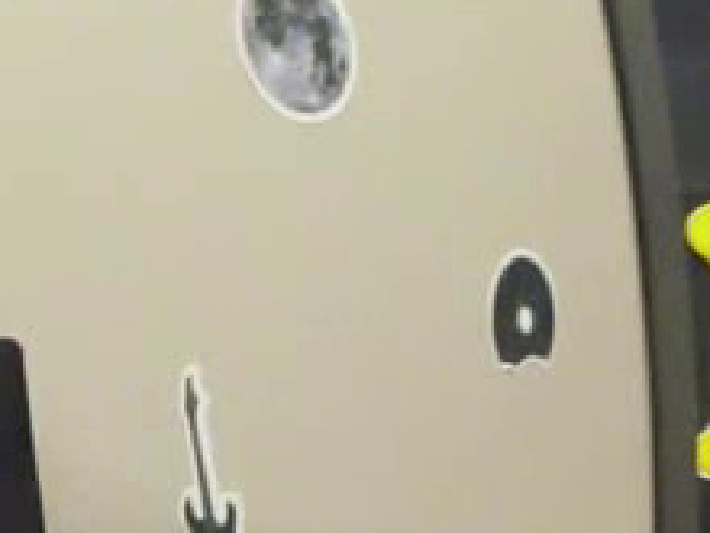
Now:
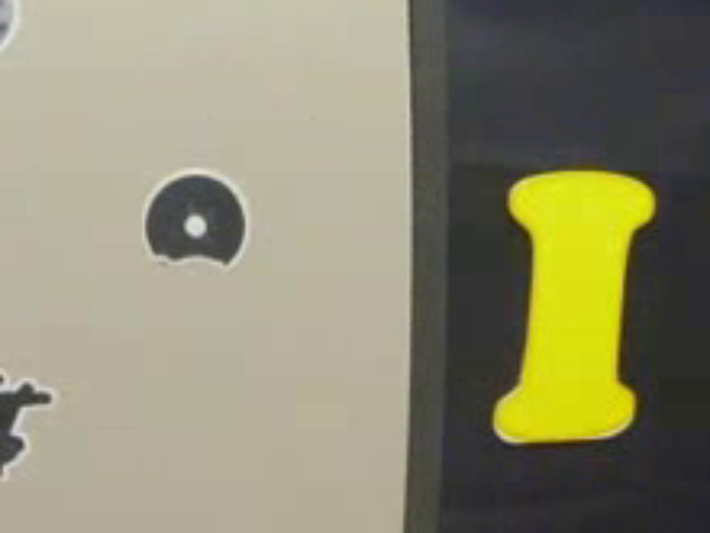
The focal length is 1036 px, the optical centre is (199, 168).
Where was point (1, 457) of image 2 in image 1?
out of view
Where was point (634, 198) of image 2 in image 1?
out of view
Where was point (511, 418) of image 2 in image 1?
out of view
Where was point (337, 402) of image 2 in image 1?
[598, 481]
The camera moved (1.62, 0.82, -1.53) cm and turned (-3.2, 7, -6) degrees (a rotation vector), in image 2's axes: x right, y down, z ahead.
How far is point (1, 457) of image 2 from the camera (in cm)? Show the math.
Match in image 1: out of view, so can't triangulate
Depth: about 17.5 cm
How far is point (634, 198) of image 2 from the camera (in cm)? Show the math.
Match in image 1: out of view, so can't triangulate
Depth: about 43.7 cm
